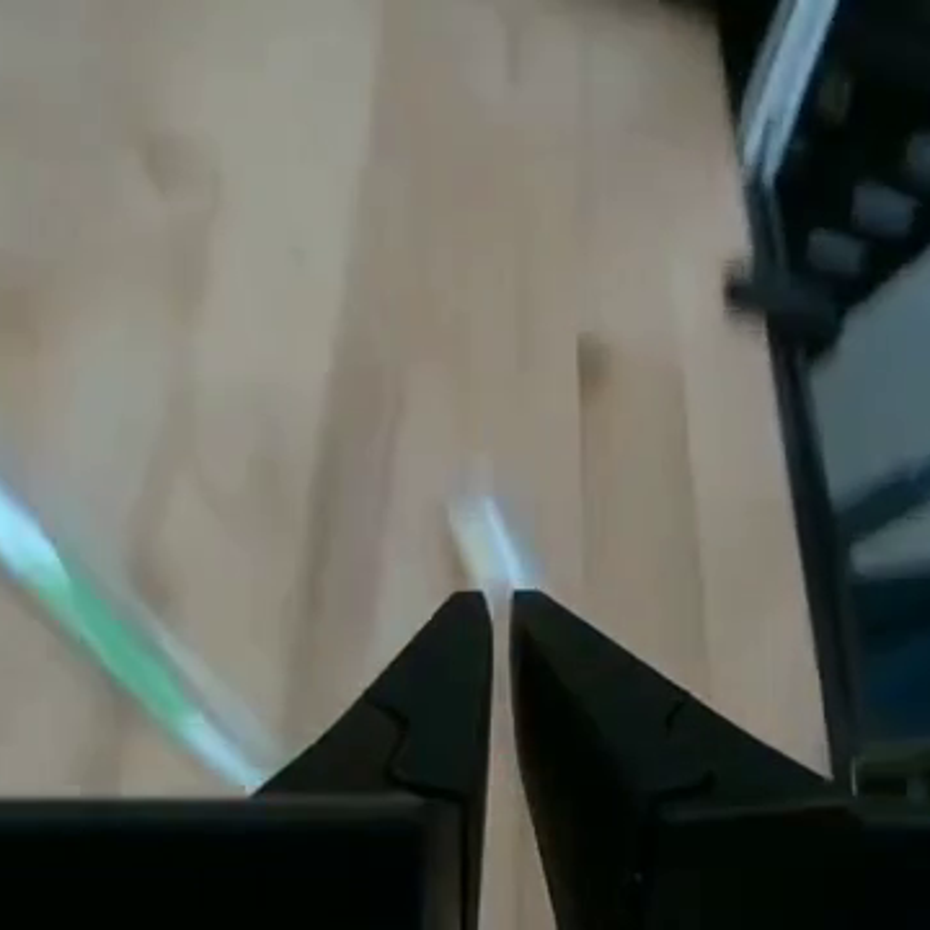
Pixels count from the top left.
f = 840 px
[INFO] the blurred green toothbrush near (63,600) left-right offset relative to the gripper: left 106 mm
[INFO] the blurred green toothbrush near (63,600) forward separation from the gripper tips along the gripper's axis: 104 mm
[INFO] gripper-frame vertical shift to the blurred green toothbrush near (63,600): down 54 mm
